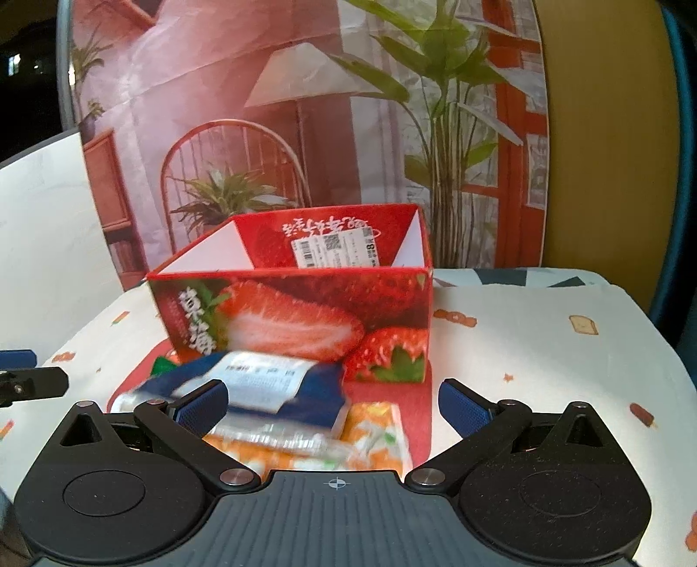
Please report the distance between the lens and pixel (294,444). -> 17.1 cm
Can you measure pixel (212,416) to pixel (294,444)? -> 7.5 cm
Range to pixel (65,288)? -> 91.9 cm
Guess how far pixel (212,416) is from the lens. -> 11.0 cm
Out of pixel (388,321) and pixel (144,152), which one is the farther away? -> Pixel (144,152)
For this photo, is pixel (326,186) or pixel (133,311) closer to the camera? -> Pixel (133,311)
